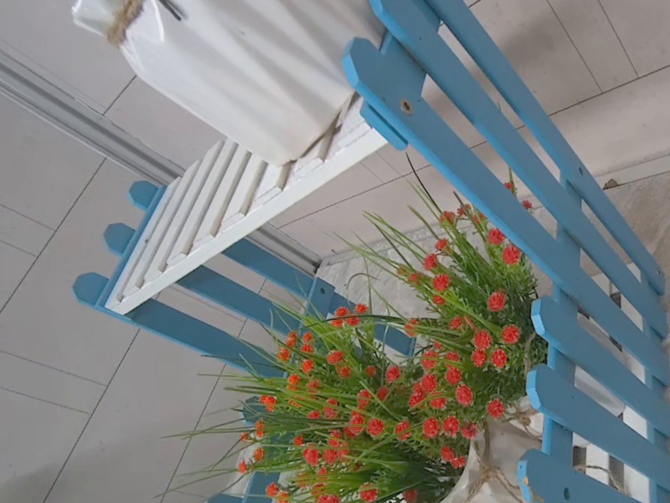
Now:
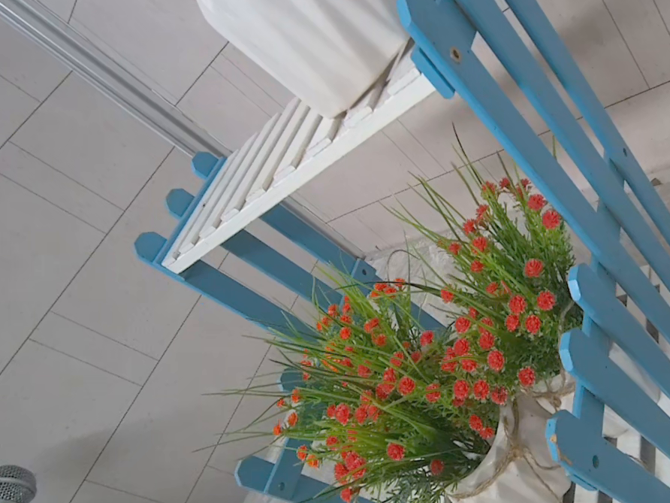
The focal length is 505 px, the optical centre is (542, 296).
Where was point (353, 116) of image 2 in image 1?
[303, 166]
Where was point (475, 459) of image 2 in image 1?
[448, 481]
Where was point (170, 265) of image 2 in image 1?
[114, 306]
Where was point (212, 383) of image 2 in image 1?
[168, 404]
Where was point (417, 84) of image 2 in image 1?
[369, 138]
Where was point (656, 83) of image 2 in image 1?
[609, 87]
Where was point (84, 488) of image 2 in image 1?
out of view
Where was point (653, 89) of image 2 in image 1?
[607, 93]
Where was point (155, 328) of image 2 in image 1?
[100, 353]
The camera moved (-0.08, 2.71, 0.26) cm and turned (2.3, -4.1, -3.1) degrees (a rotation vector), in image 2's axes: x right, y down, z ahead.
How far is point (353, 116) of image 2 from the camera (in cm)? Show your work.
Same point in image 1: (303, 166)
Lens distortion: small, but non-square pixels can throw off triangulation
Depth by eye ≈ 23.0 cm
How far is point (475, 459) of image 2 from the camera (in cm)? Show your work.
Same point in image 1: (448, 481)
Lens distortion: small, but non-square pixels can throw off triangulation
Depth by eye ≈ 34.6 cm
